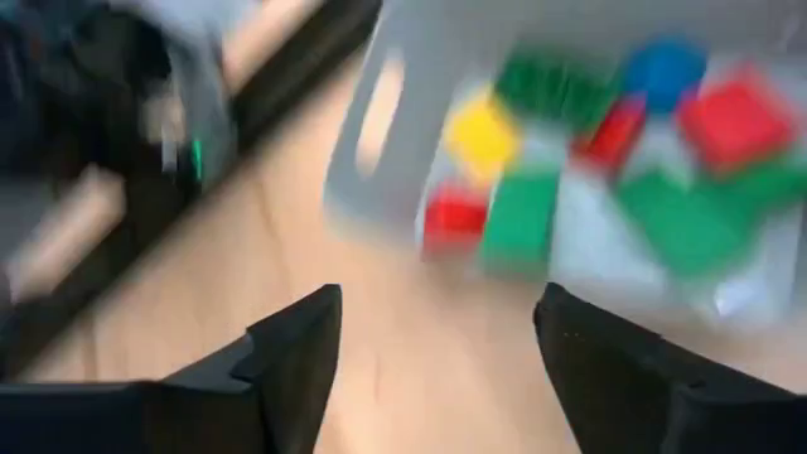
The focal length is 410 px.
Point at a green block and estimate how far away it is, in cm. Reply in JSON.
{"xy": [513, 250], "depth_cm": 19.9}
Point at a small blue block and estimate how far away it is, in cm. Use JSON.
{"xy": [665, 68], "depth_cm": 19.7}
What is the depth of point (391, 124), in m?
0.227
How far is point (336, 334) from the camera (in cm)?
9.3
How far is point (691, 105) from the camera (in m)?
0.182
